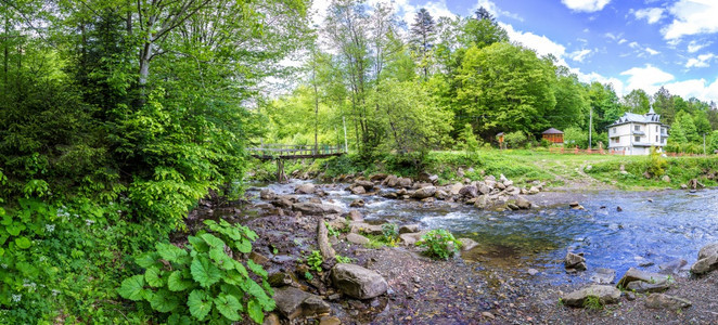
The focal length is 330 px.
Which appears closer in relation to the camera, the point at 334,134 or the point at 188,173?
the point at 188,173

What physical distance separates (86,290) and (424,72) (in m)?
41.6

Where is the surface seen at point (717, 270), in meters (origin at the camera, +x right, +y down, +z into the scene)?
(5.63, 1.70, 5.20)

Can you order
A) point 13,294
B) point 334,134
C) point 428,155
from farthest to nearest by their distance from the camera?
1. point 334,134
2. point 428,155
3. point 13,294

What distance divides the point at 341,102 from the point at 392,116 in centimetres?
789

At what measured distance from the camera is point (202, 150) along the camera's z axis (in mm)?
5375

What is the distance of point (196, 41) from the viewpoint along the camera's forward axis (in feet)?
31.2

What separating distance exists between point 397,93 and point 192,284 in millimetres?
19461

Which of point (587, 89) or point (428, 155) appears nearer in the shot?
point (428, 155)

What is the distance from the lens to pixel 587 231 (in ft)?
31.4

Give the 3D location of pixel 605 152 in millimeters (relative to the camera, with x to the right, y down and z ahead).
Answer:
(23155, -967, 31016)

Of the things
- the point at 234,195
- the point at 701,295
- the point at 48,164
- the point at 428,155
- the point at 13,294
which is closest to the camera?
the point at 13,294

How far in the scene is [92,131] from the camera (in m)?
4.62

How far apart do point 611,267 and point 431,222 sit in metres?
5.34

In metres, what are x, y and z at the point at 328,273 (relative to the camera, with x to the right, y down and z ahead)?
(-0.53, 1.89, 5.62)

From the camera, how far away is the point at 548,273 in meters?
6.39

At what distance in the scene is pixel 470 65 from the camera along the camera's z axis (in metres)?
35.0

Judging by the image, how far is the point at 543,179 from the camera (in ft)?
65.6

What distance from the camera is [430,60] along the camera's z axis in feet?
130

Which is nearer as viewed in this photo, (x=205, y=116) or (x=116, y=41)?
(x=116, y=41)

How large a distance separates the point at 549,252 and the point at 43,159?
9145mm

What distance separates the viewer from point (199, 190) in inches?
214

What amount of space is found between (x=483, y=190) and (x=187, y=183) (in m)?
14.9
